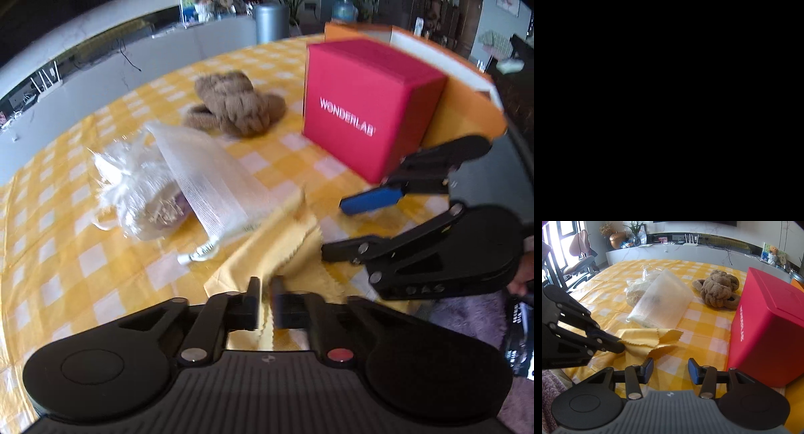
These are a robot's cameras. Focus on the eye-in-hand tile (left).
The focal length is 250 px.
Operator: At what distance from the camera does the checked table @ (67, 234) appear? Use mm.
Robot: The depth is 209mm.
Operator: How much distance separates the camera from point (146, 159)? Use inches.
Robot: It's roughly 7.2in from the lens.
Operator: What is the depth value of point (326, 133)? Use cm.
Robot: About 25.0cm from the camera.
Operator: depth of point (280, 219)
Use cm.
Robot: 15.6cm, roughly.
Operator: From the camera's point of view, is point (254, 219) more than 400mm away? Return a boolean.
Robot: false
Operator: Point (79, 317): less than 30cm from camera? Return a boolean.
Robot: true
